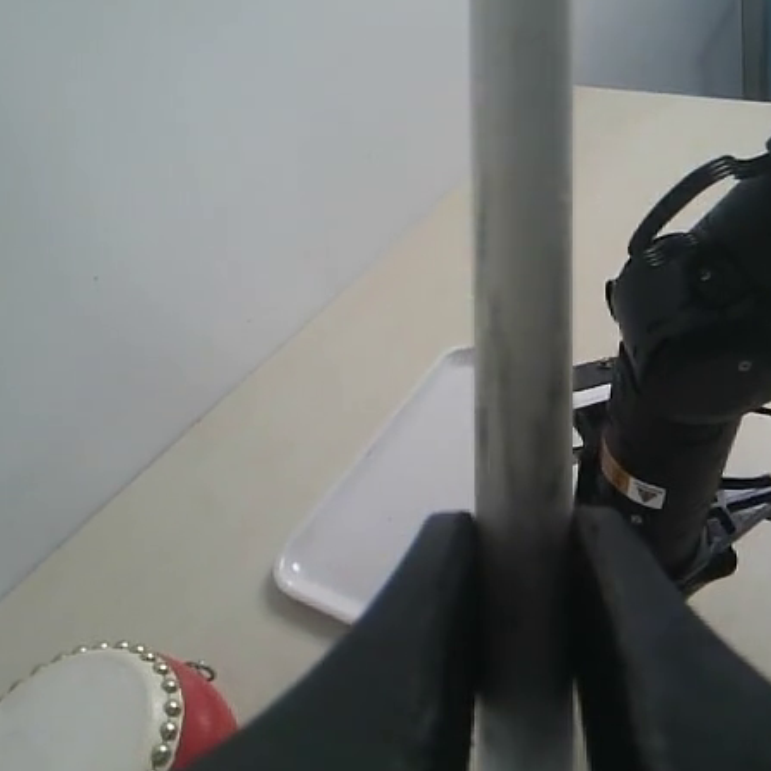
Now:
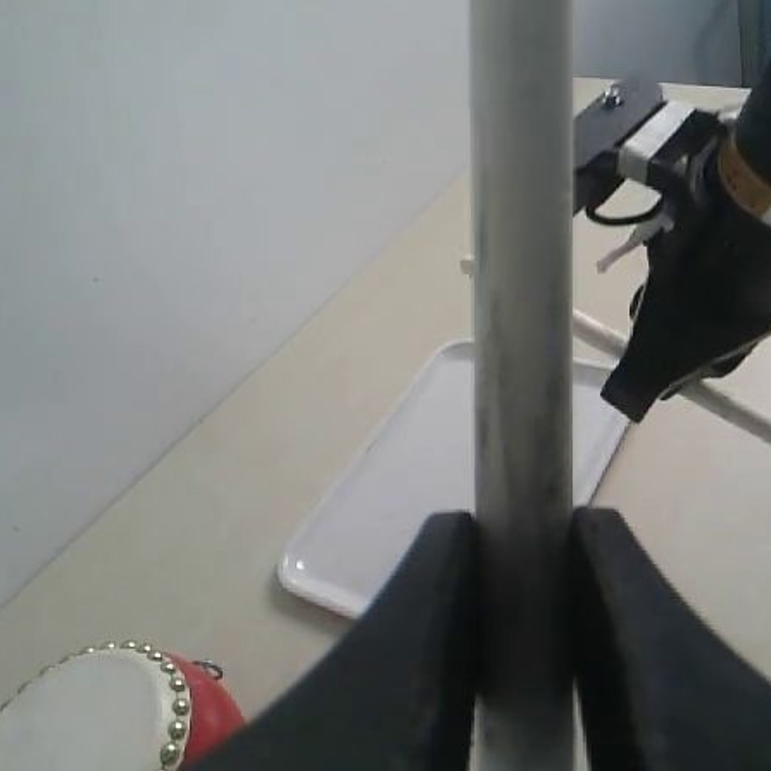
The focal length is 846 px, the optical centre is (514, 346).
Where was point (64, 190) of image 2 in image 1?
[67, 189]
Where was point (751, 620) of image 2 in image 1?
[745, 631]
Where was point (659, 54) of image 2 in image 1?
[662, 64]
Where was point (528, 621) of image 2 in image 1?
moved
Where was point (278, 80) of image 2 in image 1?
[282, 83]
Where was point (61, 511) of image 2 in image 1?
[56, 510]
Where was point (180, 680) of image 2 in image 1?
[172, 681]
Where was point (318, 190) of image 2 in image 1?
[320, 193]
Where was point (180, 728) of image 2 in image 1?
[171, 729]
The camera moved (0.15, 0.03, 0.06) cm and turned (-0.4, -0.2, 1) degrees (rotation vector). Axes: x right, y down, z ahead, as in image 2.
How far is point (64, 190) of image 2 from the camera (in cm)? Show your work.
Same point in image 1: (67, 189)
Lens distortion: small
With the camera's turn undone = (67, 189) rotated by (0.4, 0.2, -1) degrees = (67, 191)
Shift in x = 67 − 64 = 3 px, too small to triangulate
Estimated depth ≈ 60.9 cm
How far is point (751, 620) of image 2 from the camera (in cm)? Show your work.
Same point in image 1: (745, 631)
Lens distortion: small
With the camera's turn undone = (745, 631) rotated by (0.4, 0.2, -1) degrees = (753, 621)
Shift in x = 753 − 751 = 2 px, too small to triangulate
Estimated depth ≈ 50.4 cm
